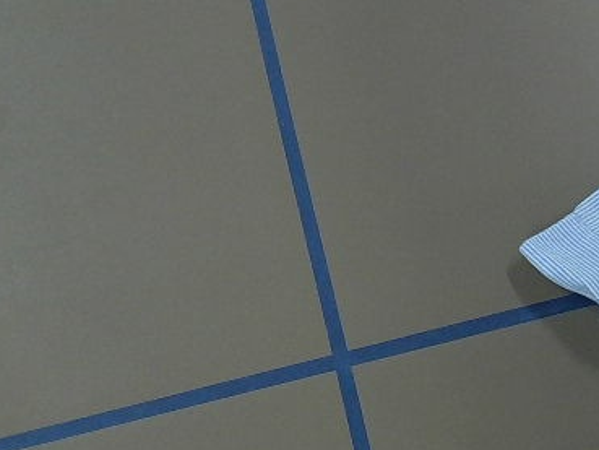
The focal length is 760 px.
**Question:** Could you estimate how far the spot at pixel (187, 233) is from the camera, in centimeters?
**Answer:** approximately 50.7 cm

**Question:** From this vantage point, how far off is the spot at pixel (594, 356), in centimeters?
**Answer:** approximately 43.9 cm

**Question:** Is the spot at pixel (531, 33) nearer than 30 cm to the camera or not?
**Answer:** nope

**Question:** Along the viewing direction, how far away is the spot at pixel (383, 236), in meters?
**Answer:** approximately 0.483 m

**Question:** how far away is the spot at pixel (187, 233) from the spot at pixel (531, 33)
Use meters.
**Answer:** approximately 0.264 m

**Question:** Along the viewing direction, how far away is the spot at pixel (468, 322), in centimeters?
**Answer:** approximately 45.8 cm

